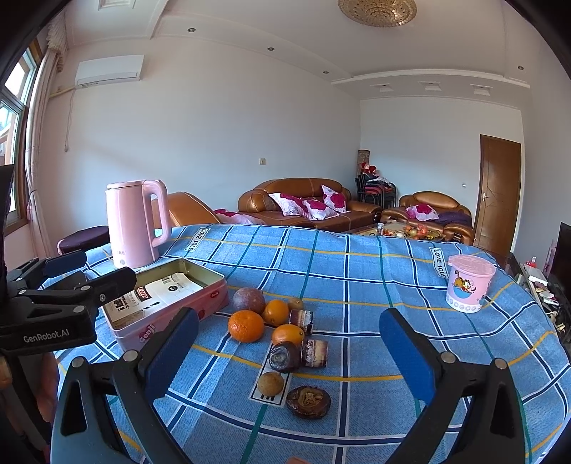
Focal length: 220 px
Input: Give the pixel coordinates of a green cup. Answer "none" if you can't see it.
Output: none
Input: Find the pink cartoon cup and give the pixel. Answer "none" if you can't see it.
Output: x=469, y=282
Input: From where this photo was taken, how far away is the purple passion fruit at x=249, y=301 in cm? Answer "none" if you can't see it.
Output: 29.3
